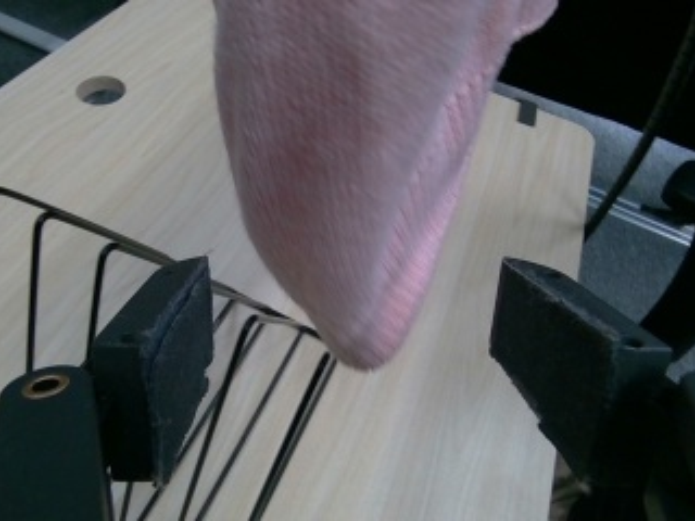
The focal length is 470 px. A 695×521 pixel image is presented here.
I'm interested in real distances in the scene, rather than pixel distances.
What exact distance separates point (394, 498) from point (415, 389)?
0.259 ft

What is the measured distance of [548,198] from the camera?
1.670ft

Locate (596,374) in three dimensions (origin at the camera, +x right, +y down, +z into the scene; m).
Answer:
(0.039, 0.018, 0.077)

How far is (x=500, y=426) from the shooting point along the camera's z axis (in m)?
0.361

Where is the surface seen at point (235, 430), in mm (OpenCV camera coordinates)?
(-78, 118, 321)

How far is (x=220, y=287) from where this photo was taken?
0.375 meters

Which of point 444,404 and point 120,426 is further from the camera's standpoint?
point 444,404

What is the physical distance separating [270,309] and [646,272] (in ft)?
4.401

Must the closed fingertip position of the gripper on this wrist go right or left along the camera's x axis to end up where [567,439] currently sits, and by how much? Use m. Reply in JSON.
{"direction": "right", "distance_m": 0.037}

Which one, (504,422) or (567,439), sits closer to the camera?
(567,439)

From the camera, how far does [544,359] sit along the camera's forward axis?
9.0 centimetres

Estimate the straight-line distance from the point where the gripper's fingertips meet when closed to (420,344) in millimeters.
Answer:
285

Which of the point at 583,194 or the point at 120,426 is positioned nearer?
the point at 120,426

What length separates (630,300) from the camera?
1.306 metres

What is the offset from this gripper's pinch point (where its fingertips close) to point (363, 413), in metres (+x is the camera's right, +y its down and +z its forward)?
(0.010, 0.104, 0.232)

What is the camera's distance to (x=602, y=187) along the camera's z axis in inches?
60.47

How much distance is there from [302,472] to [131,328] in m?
0.280

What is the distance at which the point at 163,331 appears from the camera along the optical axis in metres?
0.072

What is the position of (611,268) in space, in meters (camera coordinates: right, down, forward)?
(0.731, 0.021, 1.360)

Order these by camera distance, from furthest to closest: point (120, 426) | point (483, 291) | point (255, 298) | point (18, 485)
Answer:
point (483, 291) → point (255, 298) → point (120, 426) → point (18, 485)

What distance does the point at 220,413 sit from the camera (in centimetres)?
32.1

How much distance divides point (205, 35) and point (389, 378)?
46.7 cm

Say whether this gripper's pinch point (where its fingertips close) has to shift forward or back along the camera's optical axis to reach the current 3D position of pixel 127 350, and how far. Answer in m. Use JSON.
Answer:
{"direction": "back", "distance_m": 0.049}

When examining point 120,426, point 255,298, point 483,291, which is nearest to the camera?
point 120,426

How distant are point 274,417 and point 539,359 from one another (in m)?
0.272

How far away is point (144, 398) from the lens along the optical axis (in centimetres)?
6.7

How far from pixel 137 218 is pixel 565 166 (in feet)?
1.496
